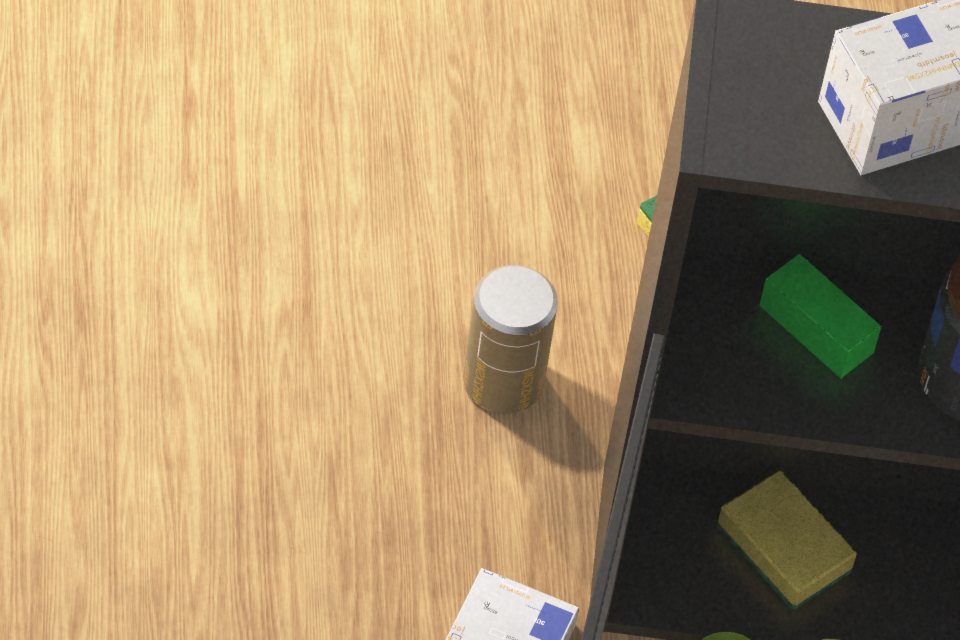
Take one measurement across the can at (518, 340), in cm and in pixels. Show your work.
Actual span ≈ 6.5 cm
Endpoints: (469, 333), (550, 345)
Span in pixels = √((550 − 469)² + (345 − 333)²) = 82 px
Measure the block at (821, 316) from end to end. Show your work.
Actual span ≈ 9.1 cm
Endpoints: (773, 273), (867, 357)
Span in pixels = √((867 − 773)² + (357 − 273)²) = 126 px
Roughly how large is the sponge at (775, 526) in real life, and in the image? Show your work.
Actual span ≈ 10.0 cm
Endpoints: (744, 492), (829, 586)
Span in pixels = √((829 − 744)² + (586 − 492)²) = 127 px
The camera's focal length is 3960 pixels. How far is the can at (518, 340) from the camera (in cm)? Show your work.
Distance from the camera = focal length × actual span ÷ span in pixels = 3960 × 6.5 ÷ 82 = 313.9 cm
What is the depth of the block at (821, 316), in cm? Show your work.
Distance from the camera = focal length × actual span ÷ span in pixels = 3960 × 9.1 ÷ 126 = 286.0 cm
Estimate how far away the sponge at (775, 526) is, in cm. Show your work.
Distance from the camera = focal length × actual span ÷ span in pixels = 3960 × 10.0 ÷ 127 = 311.8 cm
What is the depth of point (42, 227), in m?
3.25
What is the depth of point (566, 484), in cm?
314.7
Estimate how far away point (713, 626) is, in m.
3.07
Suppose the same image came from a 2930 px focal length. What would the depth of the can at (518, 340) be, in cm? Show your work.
Distance from the camera = focal length × actual span ÷ span in pixels = 2930 × 6.5 ÷ 82 = 232.3 cm
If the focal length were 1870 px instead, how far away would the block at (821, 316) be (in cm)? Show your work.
Distance from the camera = focal length × actual span ÷ span in pixels = 1870 × 9.1 ÷ 126 = 135.1 cm
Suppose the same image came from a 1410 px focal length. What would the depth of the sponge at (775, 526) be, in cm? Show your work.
Distance from the camera = focal length × actual span ÷ span in pixels = 1410 × 10.0 ÷ 127 = 111.0 cm
